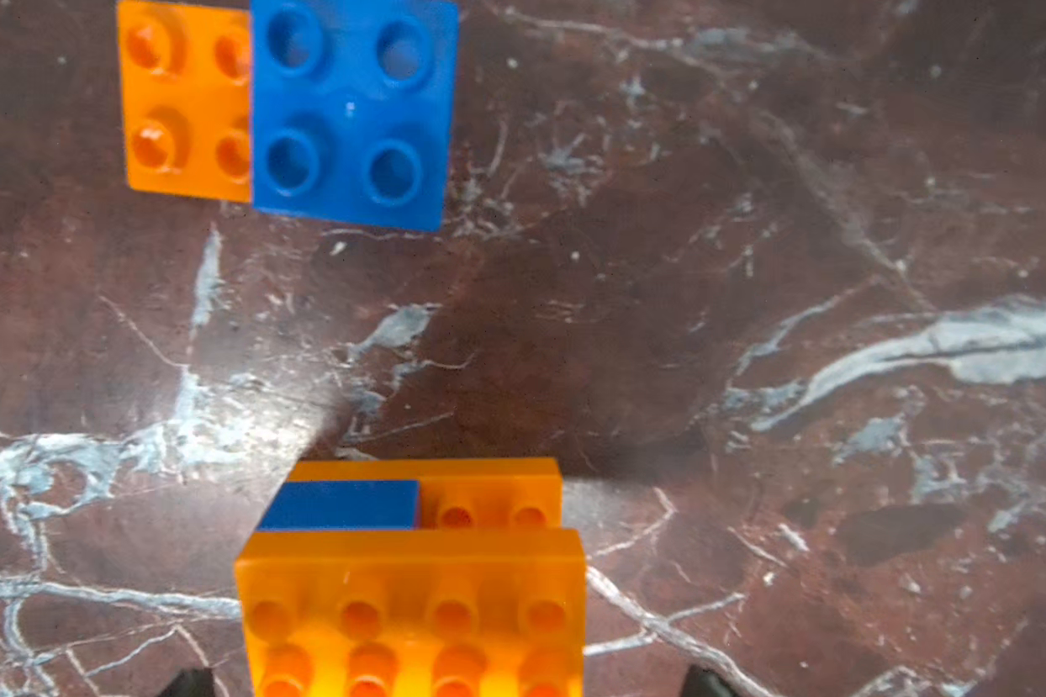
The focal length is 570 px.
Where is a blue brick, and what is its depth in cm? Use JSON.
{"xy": [353, 80], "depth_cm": 8.8}
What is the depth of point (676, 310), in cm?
12.6
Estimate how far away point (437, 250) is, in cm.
12.4
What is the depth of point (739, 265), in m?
0.122
